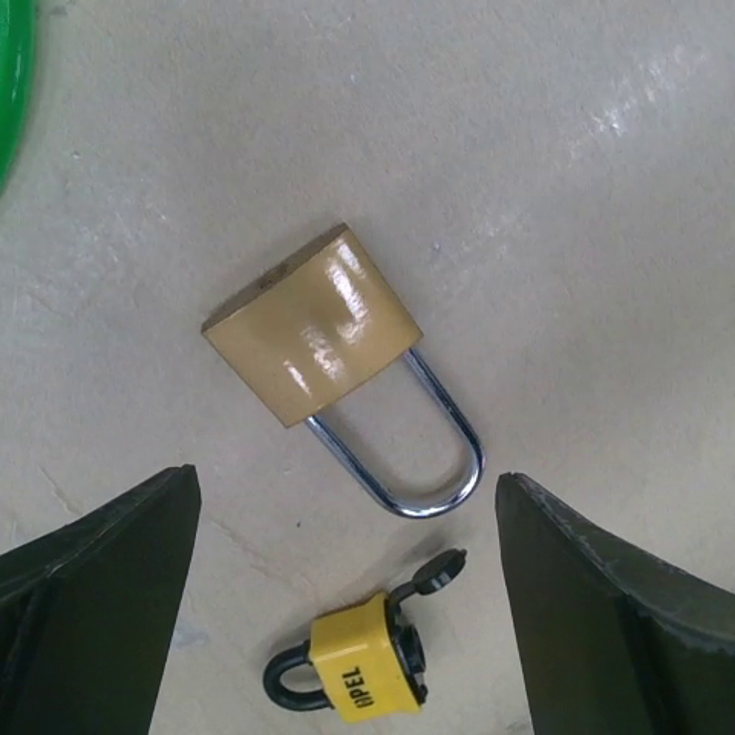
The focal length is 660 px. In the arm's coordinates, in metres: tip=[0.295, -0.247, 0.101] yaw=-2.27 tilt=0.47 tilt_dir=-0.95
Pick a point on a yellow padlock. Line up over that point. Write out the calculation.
Yellow padlock: at (314, 328)
Spot straight below the gripper: (327, 368)
Error right in the picture ≈ -0.004 m
Error up in the picture ≈ 0.014 m
Picture right, in the arm's axes = (cos(yaw), sin(yaw)) = (cos(-2.27), sin(-2.27)) = (-0.644, -0.765)
Picture up, in the arm's axes = (-sin(yaw), cos(yaw)) = (0.765, -0.644)
Move = error right × picture right + error up × picture up = -0.004 × (-0.644, -0.765) + 0.014 × (0.765, -0.644) = (0.013, -0.006) m
Goal = tip + move = (0.295, -0.247) + (0.013, -0.006) = (0.308, -0.253) m
Length of the move = √(0.013² + (-0.006)²) = 0.014 m
Lined up before the move (within 0.02 m)? 0.014 < 0.02, so yes
